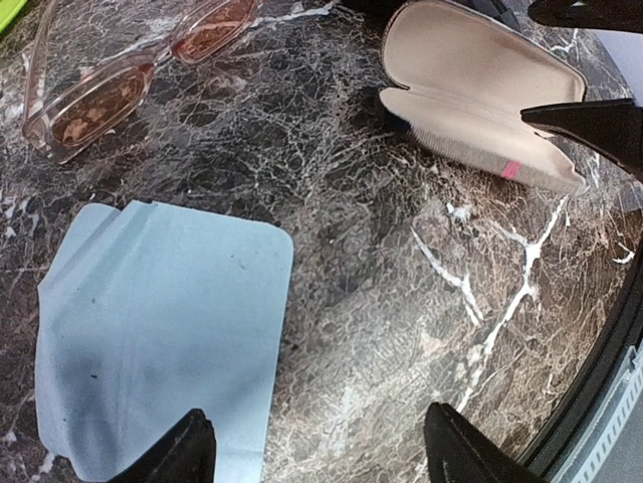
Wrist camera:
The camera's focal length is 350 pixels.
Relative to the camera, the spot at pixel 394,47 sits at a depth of 17.7 centimetres.
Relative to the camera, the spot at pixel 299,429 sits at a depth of 15.2 centimetres.
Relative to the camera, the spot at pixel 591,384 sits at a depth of 20.7 centimetres.
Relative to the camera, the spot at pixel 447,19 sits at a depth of 16.4 centimetres.
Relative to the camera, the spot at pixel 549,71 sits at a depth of 18.1 centimetres.
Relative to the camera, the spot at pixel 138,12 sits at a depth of 16.4 centimetres.
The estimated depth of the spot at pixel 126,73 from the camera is 15.8 centimetres.
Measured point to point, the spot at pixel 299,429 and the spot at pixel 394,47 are 21.3 centimetres apart.
